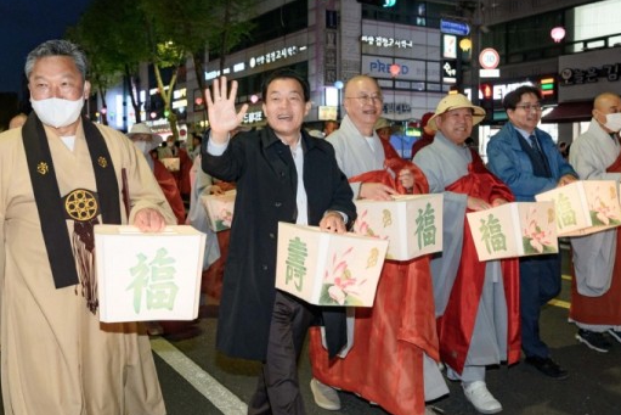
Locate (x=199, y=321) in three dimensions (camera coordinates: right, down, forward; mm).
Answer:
(-1072, 1108, 6779)

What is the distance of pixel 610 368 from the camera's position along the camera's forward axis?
16.8 feet

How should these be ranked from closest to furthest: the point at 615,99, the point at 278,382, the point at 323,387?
the point at 278,382, the point at 323,387, the point at 615,99

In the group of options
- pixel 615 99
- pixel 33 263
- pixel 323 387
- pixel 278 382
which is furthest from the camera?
pixel 615 99

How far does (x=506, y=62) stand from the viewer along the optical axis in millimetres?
26859

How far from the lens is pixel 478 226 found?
4.20m

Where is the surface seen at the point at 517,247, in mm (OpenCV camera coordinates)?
(1196, 232, 4071)

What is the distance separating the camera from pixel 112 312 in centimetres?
252

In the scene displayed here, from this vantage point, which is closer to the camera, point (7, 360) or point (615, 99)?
point (7, 360)

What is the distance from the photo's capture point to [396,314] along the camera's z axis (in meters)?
3.97

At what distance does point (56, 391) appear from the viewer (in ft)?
8.96

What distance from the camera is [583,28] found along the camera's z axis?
23.8 m

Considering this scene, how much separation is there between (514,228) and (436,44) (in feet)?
118

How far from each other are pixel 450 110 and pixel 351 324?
1.57 meters

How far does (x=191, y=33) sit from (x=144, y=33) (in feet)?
33.0

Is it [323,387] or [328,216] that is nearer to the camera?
[328,216]

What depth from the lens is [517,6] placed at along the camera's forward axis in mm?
26029

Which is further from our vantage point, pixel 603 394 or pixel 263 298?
pixel 603 394

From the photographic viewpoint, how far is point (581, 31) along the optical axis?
941 inches

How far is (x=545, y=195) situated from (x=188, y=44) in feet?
101

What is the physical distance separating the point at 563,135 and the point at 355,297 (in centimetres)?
2307

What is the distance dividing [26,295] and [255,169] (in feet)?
3.89

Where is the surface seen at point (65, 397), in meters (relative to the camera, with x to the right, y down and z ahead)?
(-0.97, 0.75, 2.75)
